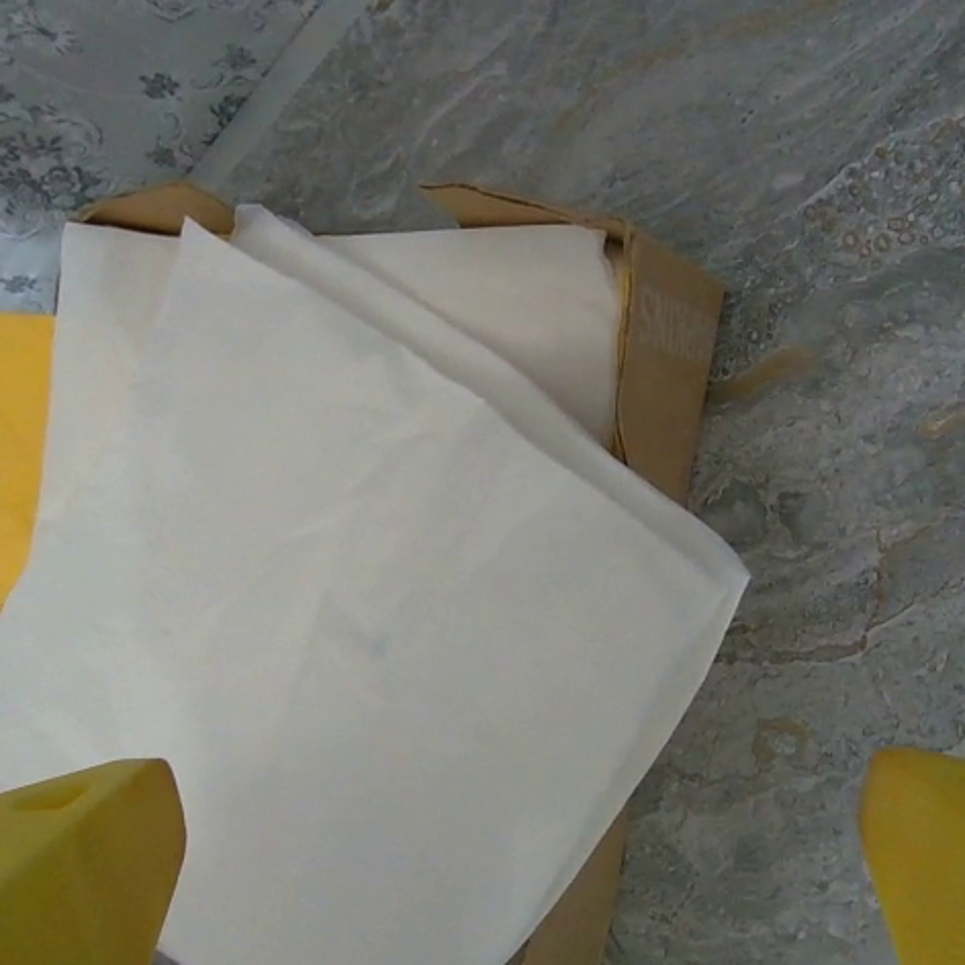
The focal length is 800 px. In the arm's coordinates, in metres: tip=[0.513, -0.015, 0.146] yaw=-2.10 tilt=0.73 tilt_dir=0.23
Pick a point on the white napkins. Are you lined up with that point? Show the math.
White napkins: at (328, 614)
Spot straight below the gripper: (692, 702)
Error right in the picture ≈ -0.108 m
Error up in the picture ≈ 0.011 m
Picture right, in the arm's axes = (cos(yaw), sin(yaw)) = (cos(-2.10), sin(-2.10)) = (-0.505, -0.863)
Picture up, in the arm's axes = (-sin(yaw), cos(yaw)) = (0.863, -0.505)
Move = error right × picture right + error up × picture up = -0.108 × (-0.505, -0.863) + 0.011 × (0.863, -0.505) = (0.064, 0.088) m
New position = tip + move = (0.513, -0.015) + (0.064, 0.088) = (0.577, 0.073) m
Length of the move = √(0.064² + 0.088²) = 0.109 m
Lined up (within 0.02 m)? 0.109 ≥ 0.02, so no
